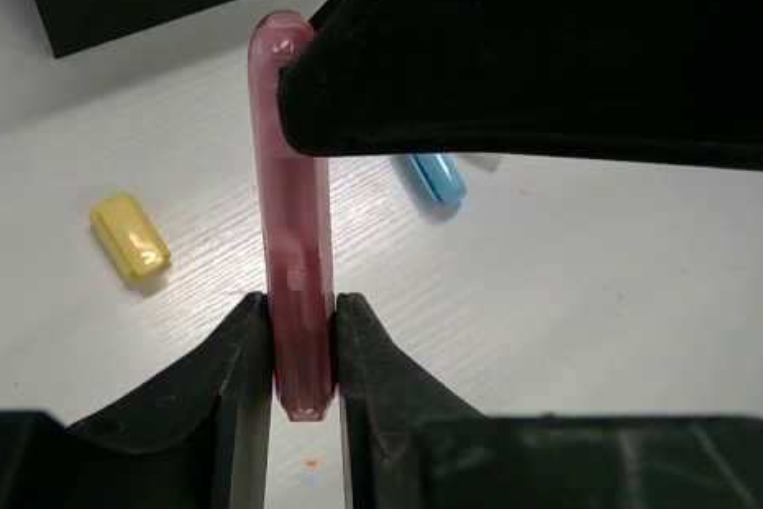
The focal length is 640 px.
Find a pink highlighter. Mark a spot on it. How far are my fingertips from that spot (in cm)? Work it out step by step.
Where the fingertips would meet: at (305, 304), depth ≈ 14.9 cm
Pink highlighter: at (291, 179), depth ≈ 11.6 cm
Forward = object depth - fingertip depth = 11.6 - 14.9 = -3.3 cm
Right of the fingertips ≈ -0.1 cm
Down from the fingertips ≈ -2.6 cm
Distance = sqrt(forward^2 + right^2 + down^2) = sqrt((-3.3)^2 + (-0.1)^2 + (-2.6)^2) = 4.2 cm
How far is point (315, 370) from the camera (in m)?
0.129
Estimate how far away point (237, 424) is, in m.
0.075
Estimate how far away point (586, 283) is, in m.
0.340
